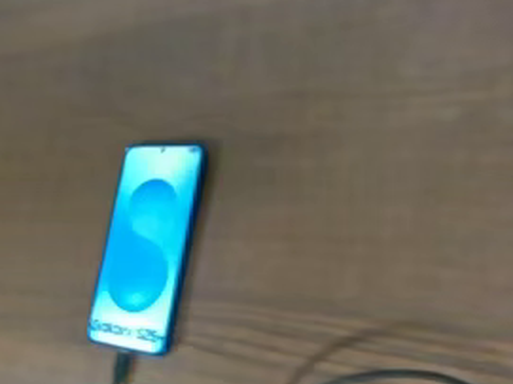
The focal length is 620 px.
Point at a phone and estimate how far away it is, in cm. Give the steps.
Location: (137, 297)
Endpoints: (127, 347), (166, 145)
Apparent span = √((166 - 127)² + (347 - 145)²) = 206 px
Real span ≈ 15.8 cm
Distance from the camera = focal length · real span / apparent span = 620 · 15.8 / 206 = 47.6 cm
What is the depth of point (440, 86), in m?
0.386
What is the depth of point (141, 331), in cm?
45.0
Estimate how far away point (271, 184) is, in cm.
43.2
